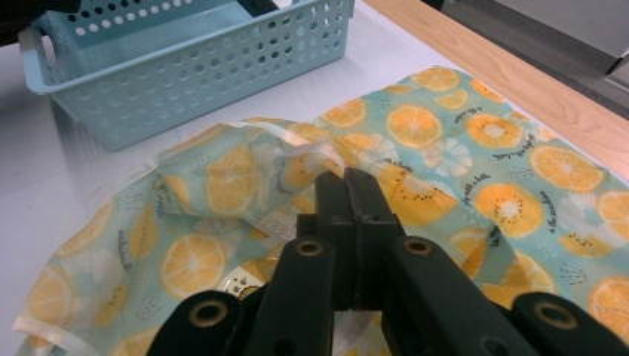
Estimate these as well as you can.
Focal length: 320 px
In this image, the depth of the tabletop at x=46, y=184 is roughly 28.3 cm.
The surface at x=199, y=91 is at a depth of 30.0 cm.
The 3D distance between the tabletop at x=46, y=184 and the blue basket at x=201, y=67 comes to 17.1 cm.
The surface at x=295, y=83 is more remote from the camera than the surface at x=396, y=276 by 27.8 cm.
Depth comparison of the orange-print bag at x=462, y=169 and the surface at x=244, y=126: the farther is the orange-print bag at x=462, y=169.
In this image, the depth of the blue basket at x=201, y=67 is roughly 28.4 cm.
